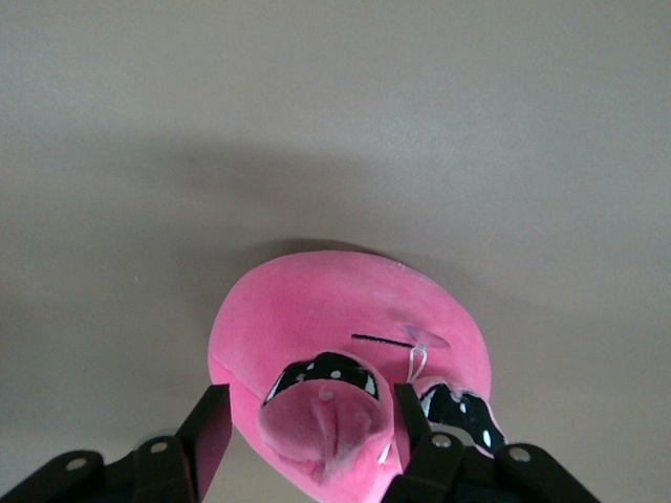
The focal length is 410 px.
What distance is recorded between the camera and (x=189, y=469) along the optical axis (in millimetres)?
112

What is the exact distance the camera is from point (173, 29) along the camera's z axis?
0.28 metres

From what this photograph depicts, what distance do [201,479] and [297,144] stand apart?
0.752 feet

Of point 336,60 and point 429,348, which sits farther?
point 336,60

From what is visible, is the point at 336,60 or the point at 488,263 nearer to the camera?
the point at 336,60

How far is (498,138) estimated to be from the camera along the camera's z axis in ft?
0.96

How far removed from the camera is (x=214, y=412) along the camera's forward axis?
0.14 meters

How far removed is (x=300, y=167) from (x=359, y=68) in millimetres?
80

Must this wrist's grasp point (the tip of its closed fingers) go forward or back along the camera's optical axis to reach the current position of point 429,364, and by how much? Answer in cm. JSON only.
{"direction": "forward", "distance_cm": 4.1}

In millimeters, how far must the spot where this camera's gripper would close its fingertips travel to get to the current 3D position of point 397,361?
56

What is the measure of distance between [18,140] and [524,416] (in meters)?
0.46

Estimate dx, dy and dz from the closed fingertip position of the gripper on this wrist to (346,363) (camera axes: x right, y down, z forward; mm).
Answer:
(14, -13, 8)

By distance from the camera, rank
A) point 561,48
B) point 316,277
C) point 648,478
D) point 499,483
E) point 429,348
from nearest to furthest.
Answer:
1. point 499,483
2. point 429,348
3. point 316,277
4. point 561,48
5. point 648,478

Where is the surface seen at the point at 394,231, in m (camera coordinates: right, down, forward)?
(0.043, -0.017, 0.310)

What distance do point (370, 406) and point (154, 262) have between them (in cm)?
23.4

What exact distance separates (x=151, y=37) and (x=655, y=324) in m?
0.44

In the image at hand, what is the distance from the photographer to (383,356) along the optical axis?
201 mm

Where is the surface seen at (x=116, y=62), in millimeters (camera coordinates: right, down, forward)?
(-158, -137, 287)

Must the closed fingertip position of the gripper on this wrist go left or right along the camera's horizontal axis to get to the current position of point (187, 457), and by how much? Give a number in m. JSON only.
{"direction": "left", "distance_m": 0.032}

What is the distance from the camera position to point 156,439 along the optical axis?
0.11 meters

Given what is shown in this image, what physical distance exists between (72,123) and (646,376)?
1.621ft

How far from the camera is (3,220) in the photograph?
317 mm

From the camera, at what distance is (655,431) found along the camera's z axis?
1.124 ft

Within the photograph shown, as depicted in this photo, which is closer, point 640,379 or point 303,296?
point 303,296

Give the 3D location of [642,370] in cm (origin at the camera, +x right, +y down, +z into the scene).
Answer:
(25.0, 9.7, 33.0)

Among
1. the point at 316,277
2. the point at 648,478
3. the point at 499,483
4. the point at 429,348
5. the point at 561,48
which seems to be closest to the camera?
the point at 499,483

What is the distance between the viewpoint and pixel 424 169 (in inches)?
11.74
